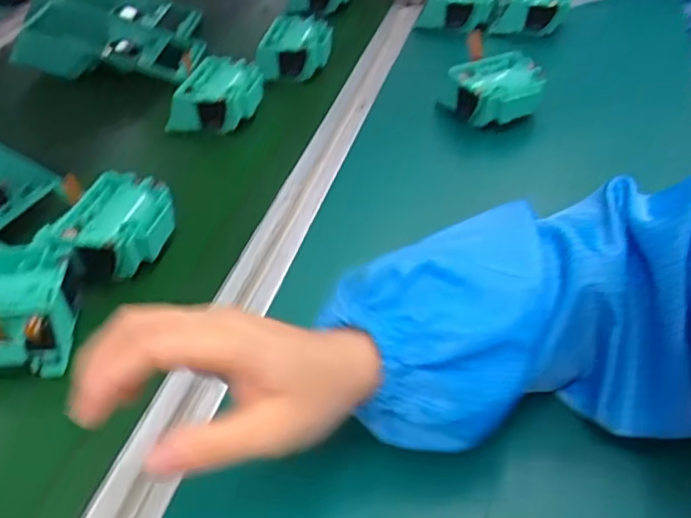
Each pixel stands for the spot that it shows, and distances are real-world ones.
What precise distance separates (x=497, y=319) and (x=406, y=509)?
0.376 ft

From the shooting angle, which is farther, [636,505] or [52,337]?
[52,337]

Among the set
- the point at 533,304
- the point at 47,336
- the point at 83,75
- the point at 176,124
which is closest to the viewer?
the point at 533,304

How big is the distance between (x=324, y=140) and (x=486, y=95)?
0.14m

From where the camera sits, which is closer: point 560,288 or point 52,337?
point 560,288

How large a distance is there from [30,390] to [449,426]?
25.1cm

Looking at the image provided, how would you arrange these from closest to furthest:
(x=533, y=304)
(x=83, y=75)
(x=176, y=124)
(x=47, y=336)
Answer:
(x=533, y=304) → (x=47, y=336) → (x=176, y=124) → (x=83, y=75)

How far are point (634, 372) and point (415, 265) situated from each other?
0.13m

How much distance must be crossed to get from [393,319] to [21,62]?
0.54 meters

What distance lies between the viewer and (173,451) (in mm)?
248

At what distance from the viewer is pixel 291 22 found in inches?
26.41

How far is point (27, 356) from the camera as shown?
39.0 centimetres

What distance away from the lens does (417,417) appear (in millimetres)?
311

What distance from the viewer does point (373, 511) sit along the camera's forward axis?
33.9cm

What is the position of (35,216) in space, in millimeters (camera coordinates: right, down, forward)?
(-249, -34, 518)

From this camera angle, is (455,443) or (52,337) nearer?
(455,443)

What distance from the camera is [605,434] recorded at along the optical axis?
1.134 ft

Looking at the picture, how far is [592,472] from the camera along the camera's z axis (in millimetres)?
344

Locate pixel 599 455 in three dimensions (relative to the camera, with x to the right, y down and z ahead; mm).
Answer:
(136, 105, 344)

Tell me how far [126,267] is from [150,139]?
20.5 cm

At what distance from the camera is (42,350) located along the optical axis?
0.39 m

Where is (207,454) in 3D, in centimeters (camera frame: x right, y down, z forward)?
(-5.4, 7.6, 25.1)

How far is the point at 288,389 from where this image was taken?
0.863 ft
